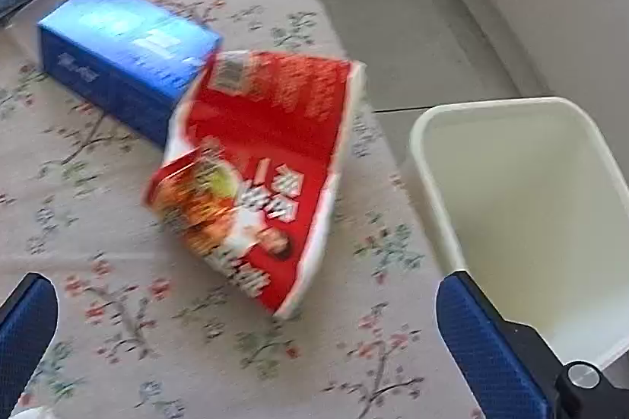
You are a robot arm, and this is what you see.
I need the actual distance from the red crumpled noodle wrapper at (265, 178) to the floral-clothed table at (174, 414), not the on-screen one.
Options: 12.8 cm | 26.0 cm
Answer: 12.8 cm
In this image, is the red crumpled noodle wrapper at (265, 178) narrower than 4 cm?
Options: No | Yes
Answer: No
What's farther from the viewpoint: the floral-clothed table at (174, 414) or the red crumpled noodle wrapper at (265, 178)?
Options: the red crumpled noodle wrapper | the floral-clothed table
Answer: the red crumpled noodle wrapper
